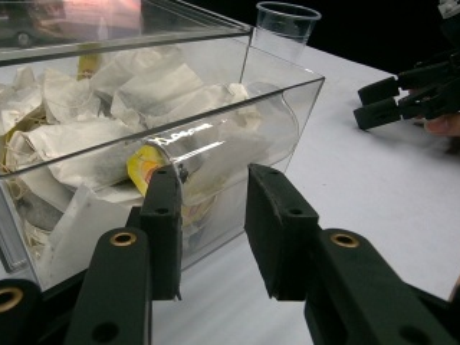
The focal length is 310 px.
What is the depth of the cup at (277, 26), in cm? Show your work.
True span ~ 6.0 cm
Edge pixels: (257, 18), (308, 38)
Span in pixels = sqrt((308 - 257)**2 + (38 - 18)**2) = 55 px
Depth = focal length * true span / span in pixels = 310 * 6.0 / 55 = 33.8 cm
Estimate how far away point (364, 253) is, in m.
0.063
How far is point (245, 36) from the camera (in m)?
0.178
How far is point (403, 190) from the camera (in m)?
0.263
